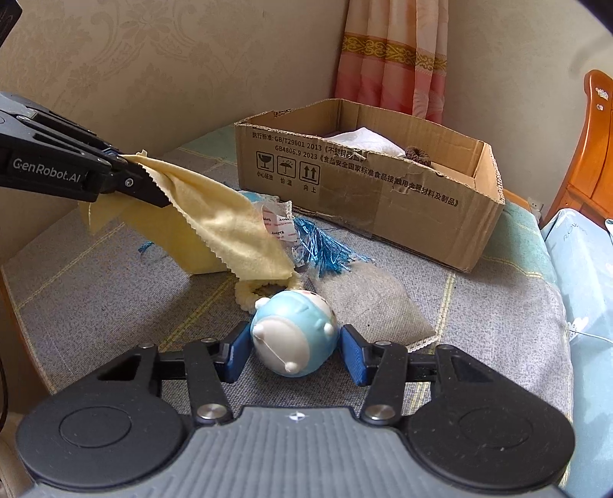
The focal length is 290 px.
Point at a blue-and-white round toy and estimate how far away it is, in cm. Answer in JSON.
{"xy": [294, 329], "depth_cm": 12.6}
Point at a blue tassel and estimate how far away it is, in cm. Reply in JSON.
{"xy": [322, 251], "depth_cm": 21.2}
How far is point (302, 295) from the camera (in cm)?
13.8
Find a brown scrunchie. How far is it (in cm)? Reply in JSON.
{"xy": [416, 154], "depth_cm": 36.1}
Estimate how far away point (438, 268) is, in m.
0.229
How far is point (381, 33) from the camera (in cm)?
59.3
